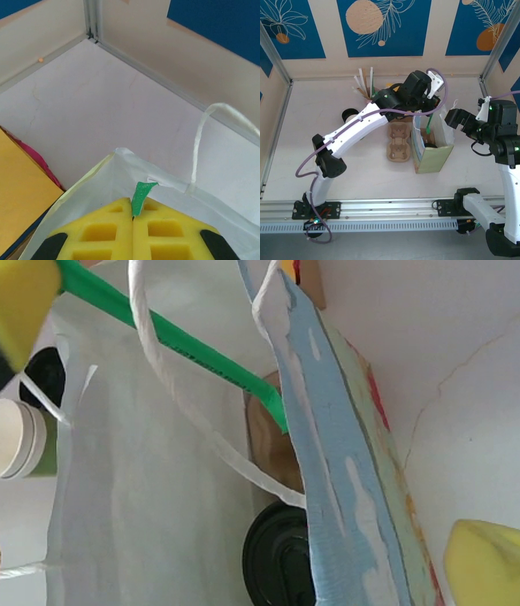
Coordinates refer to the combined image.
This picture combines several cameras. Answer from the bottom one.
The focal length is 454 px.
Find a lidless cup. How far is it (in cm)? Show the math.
Position in the image: (11, 438)
Edges: (13, 478), (15, 401)
Size in the image = sqrt((15 - 13)**2 + (478 - 401)**2) = 77 px
Real size ~ 8.1 cm
Distance from the camera = focal length * real size / size in the image = 454 * 8.1 / 77 = 47.8 cm
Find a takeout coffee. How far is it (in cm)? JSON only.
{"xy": [277, 570], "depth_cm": 28.5}
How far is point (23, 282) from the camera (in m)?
0.142
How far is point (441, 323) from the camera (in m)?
0.385
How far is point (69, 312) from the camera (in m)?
0.248
